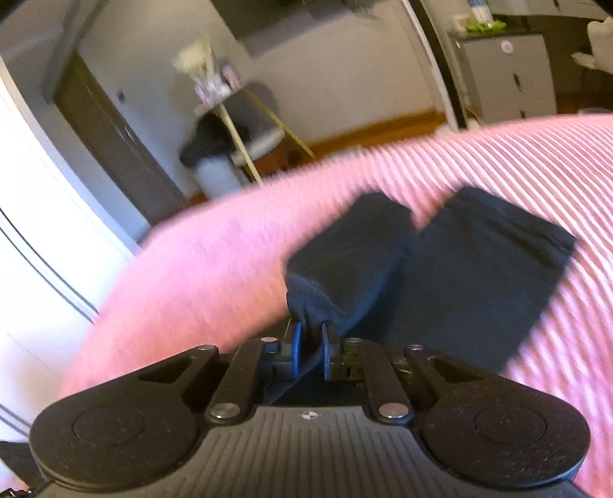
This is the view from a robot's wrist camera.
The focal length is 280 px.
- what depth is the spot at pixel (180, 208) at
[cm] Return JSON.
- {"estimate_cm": 258.2}
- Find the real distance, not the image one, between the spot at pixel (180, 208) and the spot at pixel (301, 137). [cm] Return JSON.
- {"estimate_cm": 149.1}
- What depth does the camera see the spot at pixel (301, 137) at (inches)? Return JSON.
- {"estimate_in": 69.4}
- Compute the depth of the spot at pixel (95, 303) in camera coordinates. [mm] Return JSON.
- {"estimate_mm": 1301}
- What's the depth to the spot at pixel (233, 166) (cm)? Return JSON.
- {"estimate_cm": 184.7}
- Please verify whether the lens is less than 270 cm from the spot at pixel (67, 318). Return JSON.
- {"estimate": true}
